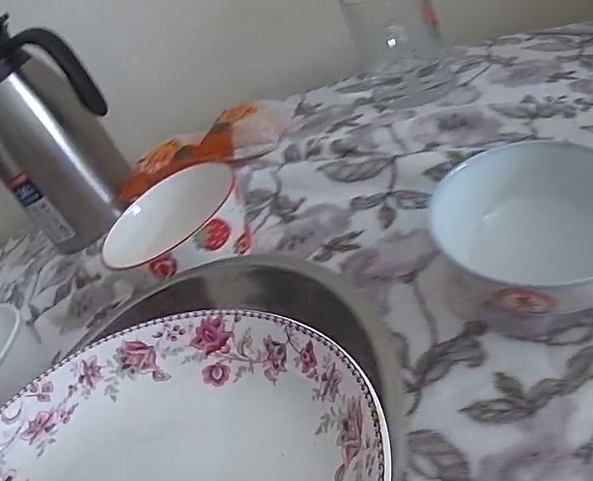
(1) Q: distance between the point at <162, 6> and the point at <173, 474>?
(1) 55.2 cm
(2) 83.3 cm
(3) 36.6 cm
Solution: 1
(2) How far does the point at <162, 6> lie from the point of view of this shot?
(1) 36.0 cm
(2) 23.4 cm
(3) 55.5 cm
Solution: 3
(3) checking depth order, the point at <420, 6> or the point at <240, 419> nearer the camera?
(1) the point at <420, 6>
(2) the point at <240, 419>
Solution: 2
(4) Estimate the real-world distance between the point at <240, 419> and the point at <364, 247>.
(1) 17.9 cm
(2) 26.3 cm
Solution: 1
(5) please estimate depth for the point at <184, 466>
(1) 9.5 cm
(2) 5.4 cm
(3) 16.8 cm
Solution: 3
